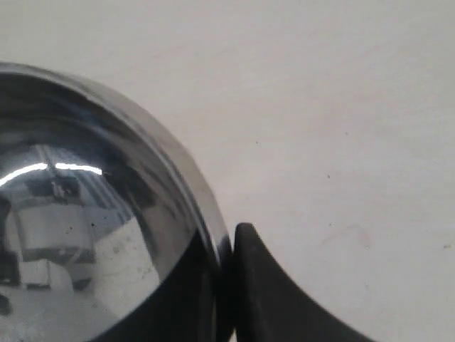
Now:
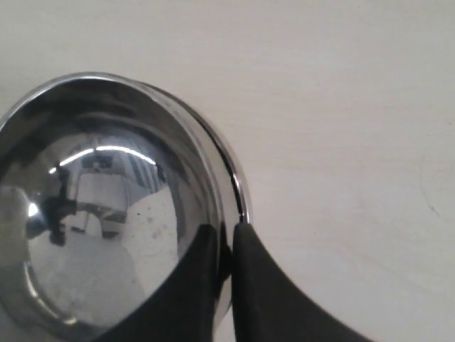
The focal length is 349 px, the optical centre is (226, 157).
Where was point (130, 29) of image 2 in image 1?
out of view
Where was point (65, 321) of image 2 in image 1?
out of view
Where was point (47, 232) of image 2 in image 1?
out of view
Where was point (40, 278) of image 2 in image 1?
out of view
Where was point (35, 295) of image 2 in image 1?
out of view
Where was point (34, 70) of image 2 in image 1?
out of view
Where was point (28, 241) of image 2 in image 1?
out of view
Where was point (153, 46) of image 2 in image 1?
out of view
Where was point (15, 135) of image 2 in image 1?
out of view
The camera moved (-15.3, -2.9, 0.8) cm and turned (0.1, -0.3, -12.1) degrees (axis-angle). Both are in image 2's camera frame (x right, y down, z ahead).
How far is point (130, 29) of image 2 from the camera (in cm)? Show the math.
In image 1: out of view, so can't triangulate
Depth ≈ 22.9 cm
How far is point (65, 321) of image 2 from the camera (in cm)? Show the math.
In image 1: out of view, so can't triangulate
Depth ≈ 16.0 cm
